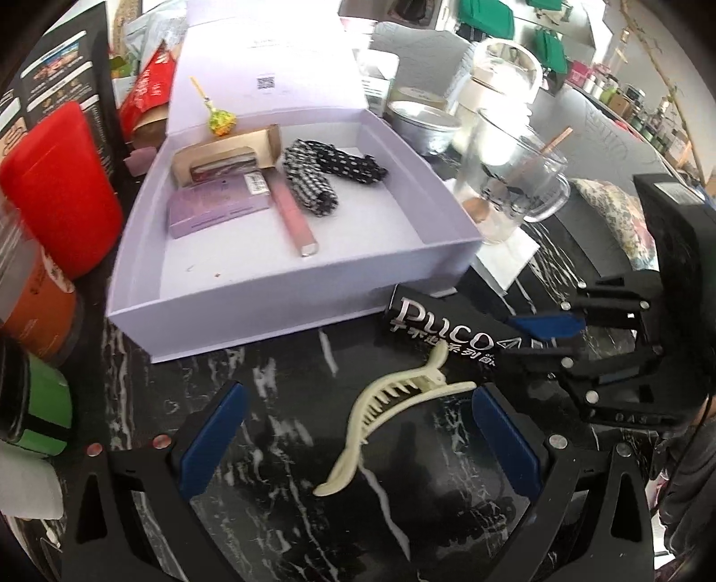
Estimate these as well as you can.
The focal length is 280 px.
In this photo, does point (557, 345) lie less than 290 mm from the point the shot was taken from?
yes
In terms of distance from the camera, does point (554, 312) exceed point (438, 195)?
no
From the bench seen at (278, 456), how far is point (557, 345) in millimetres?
approx. 227 mm
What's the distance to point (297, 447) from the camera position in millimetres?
approx. 132 mm
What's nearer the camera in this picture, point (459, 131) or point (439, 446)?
point (439, 446)
